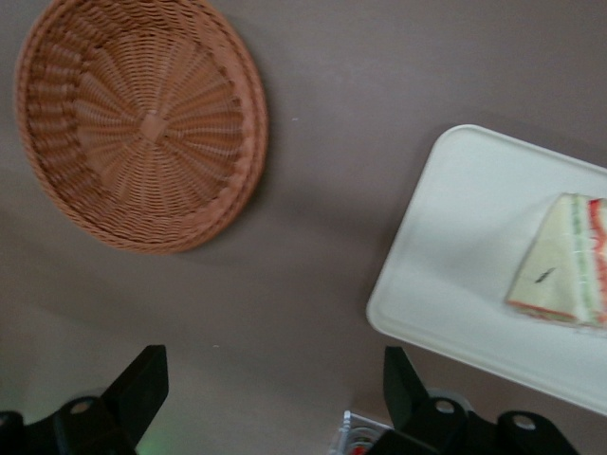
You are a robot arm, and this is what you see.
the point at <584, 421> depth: 18.1 inches.
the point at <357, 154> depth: 16.6 inches.
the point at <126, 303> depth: 20.7 inches.
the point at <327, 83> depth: 16.0 inches.
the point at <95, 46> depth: 16.7 inches.
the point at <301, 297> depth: 18.9 inches.
